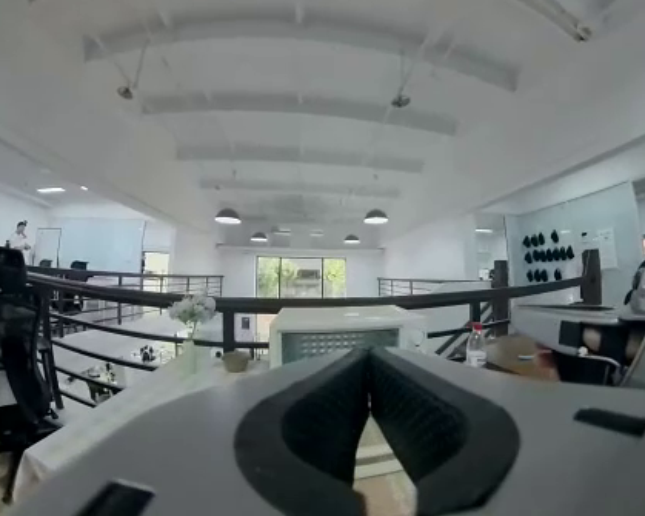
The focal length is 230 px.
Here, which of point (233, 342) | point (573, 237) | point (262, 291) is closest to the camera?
point (233, 342)

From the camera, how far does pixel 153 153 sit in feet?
13.063

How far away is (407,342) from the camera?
1.909 feet

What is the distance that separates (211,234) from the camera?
643.2 cm

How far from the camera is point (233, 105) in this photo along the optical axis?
3.037m

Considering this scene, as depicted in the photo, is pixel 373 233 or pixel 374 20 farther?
pixel 373 233

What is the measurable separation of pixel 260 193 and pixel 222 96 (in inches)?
114.61

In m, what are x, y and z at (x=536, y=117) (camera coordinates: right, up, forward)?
(2.531, 1.642, 1.750)

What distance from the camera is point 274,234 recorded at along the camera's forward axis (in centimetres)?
664.8

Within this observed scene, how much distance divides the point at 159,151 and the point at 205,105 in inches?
71.06

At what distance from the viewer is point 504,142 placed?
2.344 metres

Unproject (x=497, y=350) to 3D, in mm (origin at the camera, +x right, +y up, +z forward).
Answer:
(884, -513, 975)

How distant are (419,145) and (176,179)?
5437mm

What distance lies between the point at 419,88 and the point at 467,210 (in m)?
2.074

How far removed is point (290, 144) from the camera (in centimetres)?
420.8

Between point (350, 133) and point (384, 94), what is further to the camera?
point (350, 133)

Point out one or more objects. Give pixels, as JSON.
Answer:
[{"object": "oven", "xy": [316, 331]}]

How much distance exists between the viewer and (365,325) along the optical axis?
586mm
